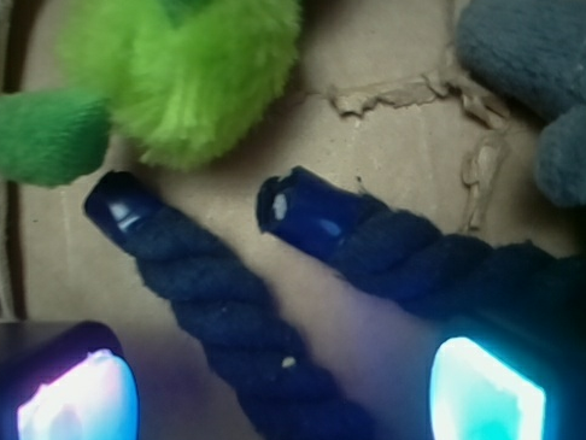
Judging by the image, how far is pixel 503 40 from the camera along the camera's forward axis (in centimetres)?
7.5

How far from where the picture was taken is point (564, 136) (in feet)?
0.217

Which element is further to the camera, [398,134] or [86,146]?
[398,134]

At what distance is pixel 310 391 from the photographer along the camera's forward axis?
7.4 cm

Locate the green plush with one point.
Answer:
(179, 47)

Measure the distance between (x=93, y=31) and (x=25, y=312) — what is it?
0.070 m

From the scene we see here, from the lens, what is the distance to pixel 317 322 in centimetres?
8.7

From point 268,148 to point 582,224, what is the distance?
67 mm

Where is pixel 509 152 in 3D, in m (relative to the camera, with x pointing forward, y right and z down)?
(0.083, 0.044, -0.014)

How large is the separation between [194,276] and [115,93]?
0.117 ft

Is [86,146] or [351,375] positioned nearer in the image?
[86,146]

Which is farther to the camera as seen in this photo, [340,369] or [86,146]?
[340,369]

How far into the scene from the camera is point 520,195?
83mm

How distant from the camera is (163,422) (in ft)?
0.291

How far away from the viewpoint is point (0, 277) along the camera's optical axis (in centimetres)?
8.7

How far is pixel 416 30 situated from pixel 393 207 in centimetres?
3.9

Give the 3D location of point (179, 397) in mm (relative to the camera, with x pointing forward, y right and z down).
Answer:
(89, -26, 40)

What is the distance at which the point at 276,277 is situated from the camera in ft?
0.288

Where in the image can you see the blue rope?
(245, 322)
